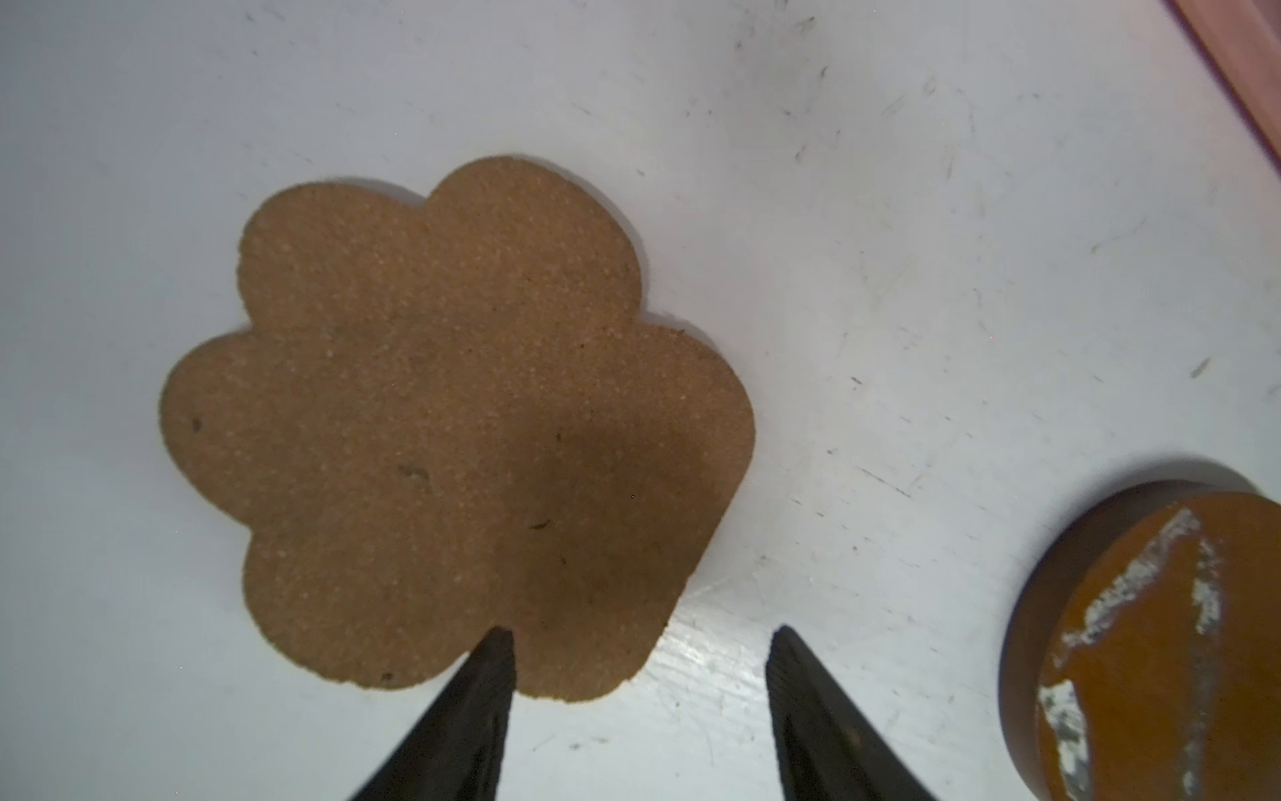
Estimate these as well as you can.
17 centimeters of clearance, enough for the tan coaster @ (451, 416)? Write 1 for yes and 0 for no. -> 1
Do you think the tan coaster @ (451, 416) or the white table @ (971, 242) is closer to the camera? -> tan coaster
Find the distance between the tan coaster @ (451, 416) and the white table @ (971, 242). [cm] Digits only. -> 14
